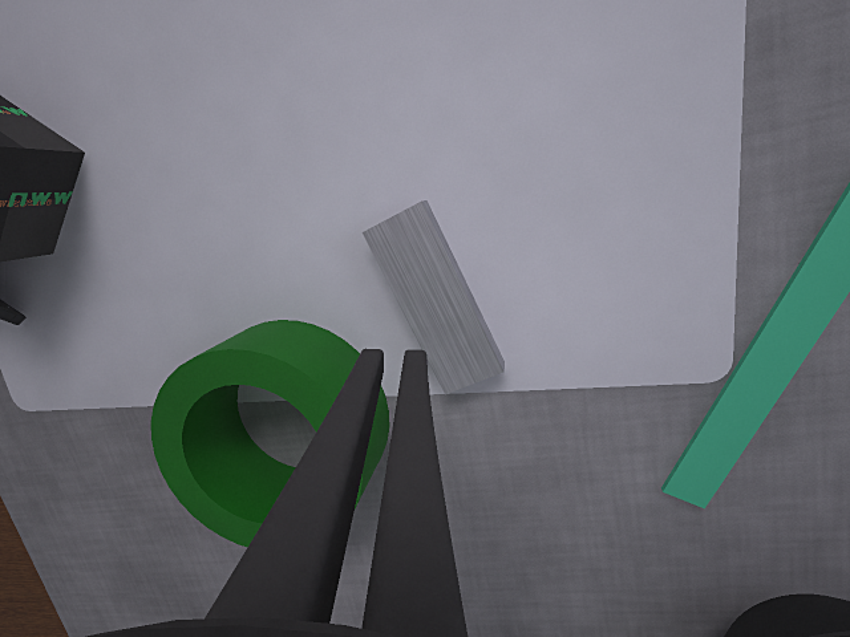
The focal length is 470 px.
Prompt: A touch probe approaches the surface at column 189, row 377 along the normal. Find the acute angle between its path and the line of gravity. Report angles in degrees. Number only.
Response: 0

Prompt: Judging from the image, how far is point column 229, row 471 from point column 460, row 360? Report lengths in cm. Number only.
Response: 14.3

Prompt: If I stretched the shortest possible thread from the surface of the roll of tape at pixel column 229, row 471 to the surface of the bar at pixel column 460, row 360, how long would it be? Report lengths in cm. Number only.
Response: 3.5

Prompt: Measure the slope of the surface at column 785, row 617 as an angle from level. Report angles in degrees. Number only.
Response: 58

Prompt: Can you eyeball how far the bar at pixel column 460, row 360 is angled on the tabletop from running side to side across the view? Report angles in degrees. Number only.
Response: 63

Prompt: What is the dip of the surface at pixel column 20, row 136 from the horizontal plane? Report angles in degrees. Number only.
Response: 90

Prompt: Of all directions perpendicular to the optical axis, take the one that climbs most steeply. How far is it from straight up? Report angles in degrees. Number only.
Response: 71

